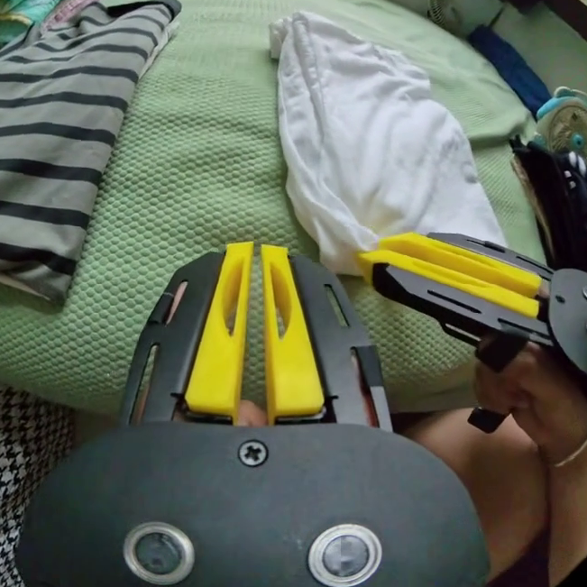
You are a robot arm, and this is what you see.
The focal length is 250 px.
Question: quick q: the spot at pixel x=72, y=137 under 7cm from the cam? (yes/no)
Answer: No.

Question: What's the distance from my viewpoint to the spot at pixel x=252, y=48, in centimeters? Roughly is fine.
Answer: 23cm.

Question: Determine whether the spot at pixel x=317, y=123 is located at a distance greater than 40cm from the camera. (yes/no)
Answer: No.

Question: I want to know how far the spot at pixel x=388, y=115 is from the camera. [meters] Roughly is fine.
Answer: 0.26m.

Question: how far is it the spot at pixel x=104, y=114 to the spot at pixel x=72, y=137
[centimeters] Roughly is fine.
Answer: 4cm.

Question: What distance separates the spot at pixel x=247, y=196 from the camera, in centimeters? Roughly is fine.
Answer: 21cm.

